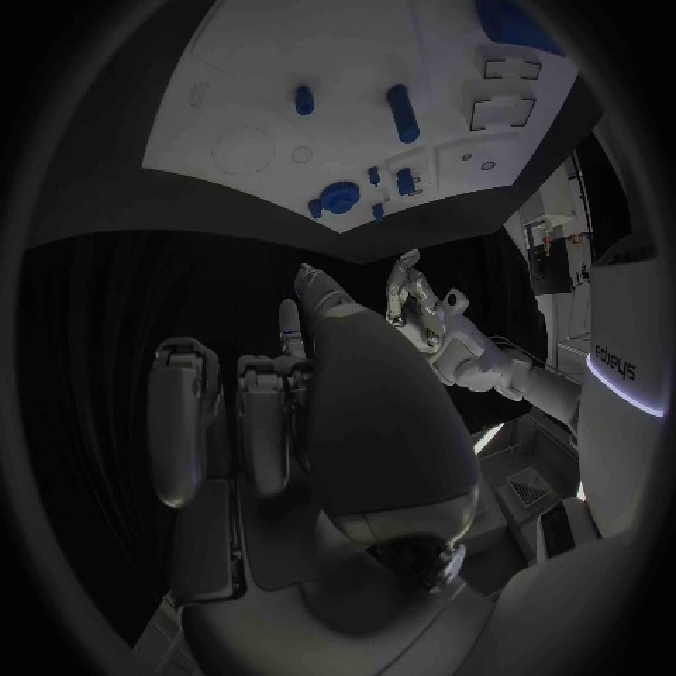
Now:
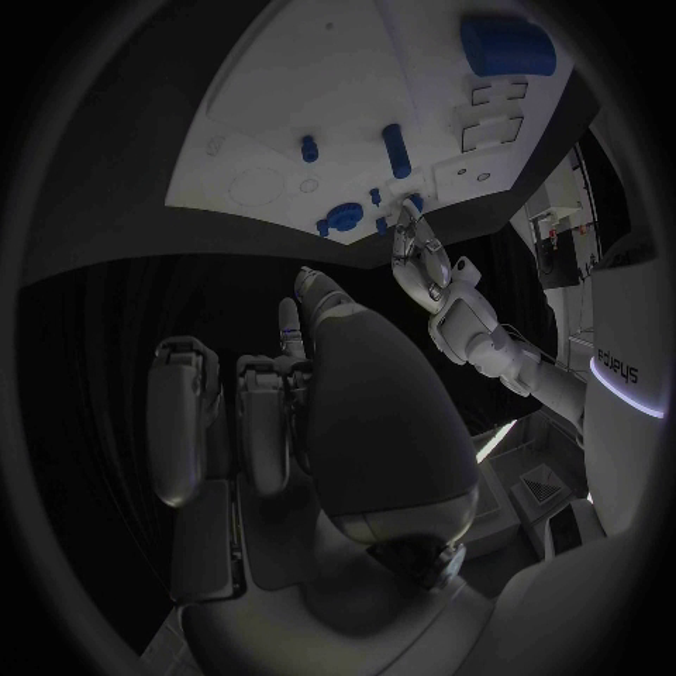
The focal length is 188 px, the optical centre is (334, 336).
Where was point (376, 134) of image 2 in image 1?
[381, 95]
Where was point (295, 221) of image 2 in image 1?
[285, 199]
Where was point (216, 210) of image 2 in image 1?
[198, 177]
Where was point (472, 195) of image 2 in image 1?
[474, 186]
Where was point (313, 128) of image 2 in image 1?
[310, 78]
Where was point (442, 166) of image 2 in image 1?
[447, 149]
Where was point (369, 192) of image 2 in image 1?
[368, 170]
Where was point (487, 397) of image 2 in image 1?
[477, 399]
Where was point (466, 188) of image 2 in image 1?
[469, 177]
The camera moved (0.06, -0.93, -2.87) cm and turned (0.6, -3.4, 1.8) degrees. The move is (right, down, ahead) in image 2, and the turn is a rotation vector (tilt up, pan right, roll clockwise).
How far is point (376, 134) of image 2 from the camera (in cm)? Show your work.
Match in image 1: (381, 95)
Lens distortion: too large to triangulate
Depth ≈ 12.5 cm
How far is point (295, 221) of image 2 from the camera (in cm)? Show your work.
Match in image 1: (285, 199)
Lens distortion: too large to triangulate
Depth ≈ 27.7 cm
